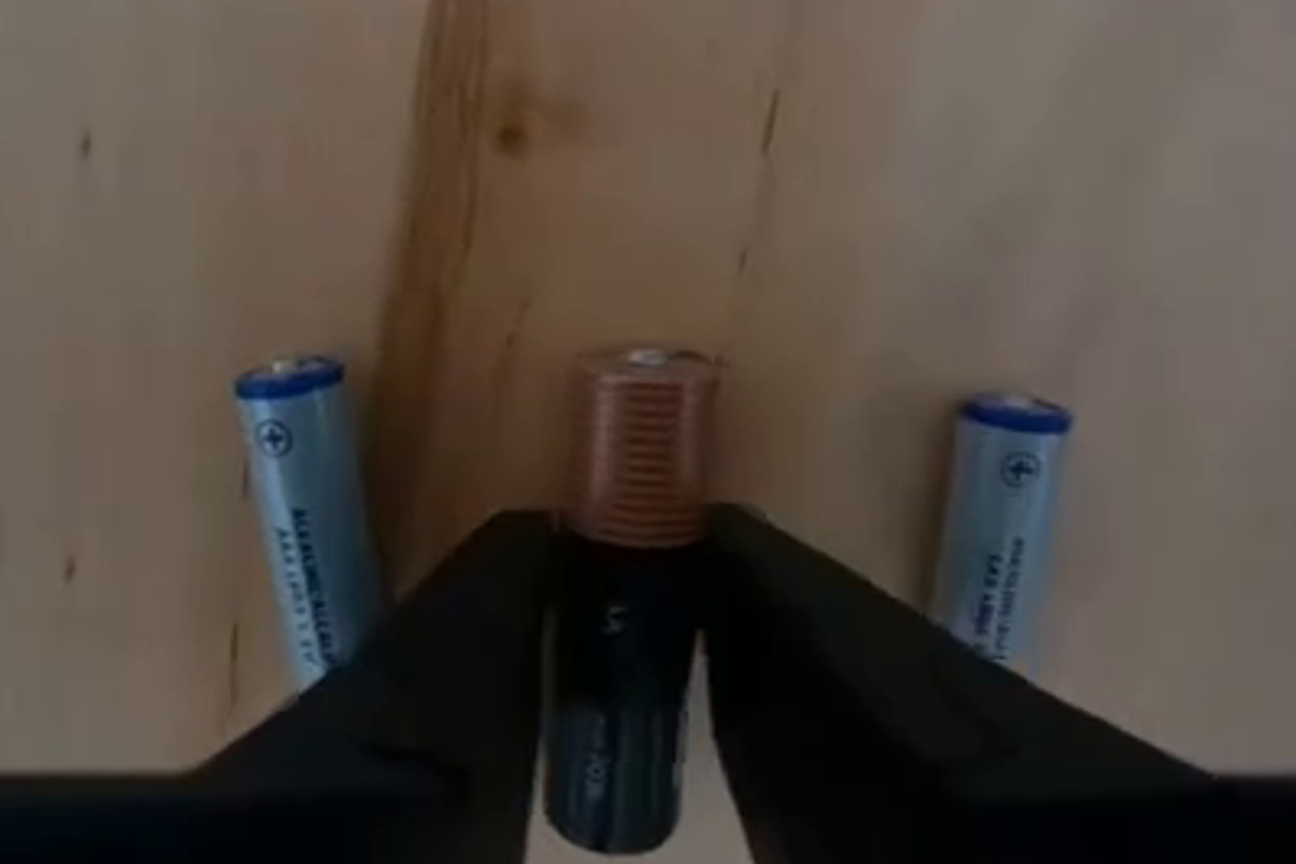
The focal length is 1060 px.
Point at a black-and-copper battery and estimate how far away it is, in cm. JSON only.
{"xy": [641, 388], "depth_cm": 8.8}
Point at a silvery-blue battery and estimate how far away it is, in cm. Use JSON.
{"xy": [293, 391], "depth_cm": 9.3}
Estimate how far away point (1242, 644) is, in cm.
11.3
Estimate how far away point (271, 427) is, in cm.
9.3
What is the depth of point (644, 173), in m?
0.098
